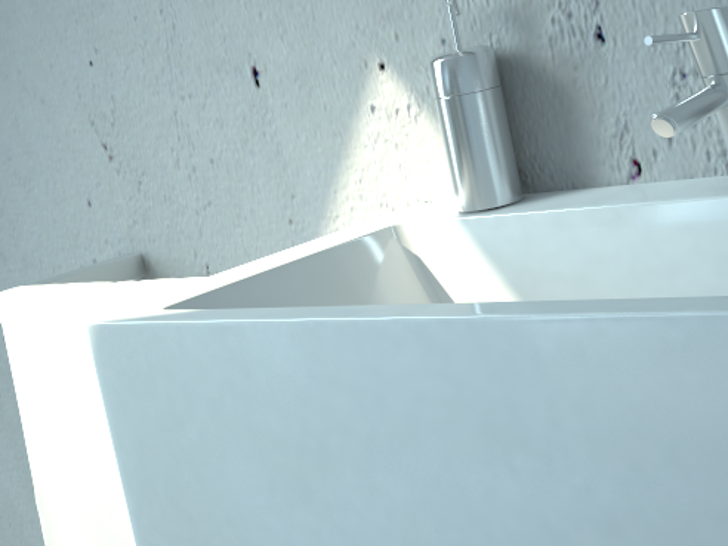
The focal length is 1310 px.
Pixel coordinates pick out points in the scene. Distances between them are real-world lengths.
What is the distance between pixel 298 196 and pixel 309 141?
67 millimetres

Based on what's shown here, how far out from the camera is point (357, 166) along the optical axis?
1341mm

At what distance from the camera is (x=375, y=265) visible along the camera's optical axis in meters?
1.18

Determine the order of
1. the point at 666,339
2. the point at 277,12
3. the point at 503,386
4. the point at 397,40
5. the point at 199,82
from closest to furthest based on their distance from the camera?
the point at 666,339, the point at 503,386, the point at 397,40, the point at 277,12, the point at 199,82

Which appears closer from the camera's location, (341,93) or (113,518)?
(341,93)

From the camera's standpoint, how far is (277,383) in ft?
2.88

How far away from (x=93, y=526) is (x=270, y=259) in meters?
0.47

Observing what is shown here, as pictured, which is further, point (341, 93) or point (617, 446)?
point (341, 93)

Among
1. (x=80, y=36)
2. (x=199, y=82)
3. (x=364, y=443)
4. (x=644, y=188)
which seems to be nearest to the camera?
(x=364, y=443)

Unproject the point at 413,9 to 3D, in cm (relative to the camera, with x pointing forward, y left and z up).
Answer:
(123, -5, 25)

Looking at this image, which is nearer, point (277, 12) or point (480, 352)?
point (480, 352)

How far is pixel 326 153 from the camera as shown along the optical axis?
1.37 m

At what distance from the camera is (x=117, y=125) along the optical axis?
5.23 ft

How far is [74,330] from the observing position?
1.39 meters

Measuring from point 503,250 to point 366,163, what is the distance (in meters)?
0.25

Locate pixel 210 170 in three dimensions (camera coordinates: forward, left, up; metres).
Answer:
(1.50, 0.17, 0.12)

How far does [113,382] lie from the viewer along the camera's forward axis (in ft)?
3.32

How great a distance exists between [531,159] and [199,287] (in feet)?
1.07

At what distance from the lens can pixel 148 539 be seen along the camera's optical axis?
1032 mm

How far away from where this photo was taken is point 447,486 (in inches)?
31.4

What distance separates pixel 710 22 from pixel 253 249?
692mm

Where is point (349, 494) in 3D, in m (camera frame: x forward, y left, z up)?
(0.86, 0.01, -0.14)

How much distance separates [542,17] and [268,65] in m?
0.36
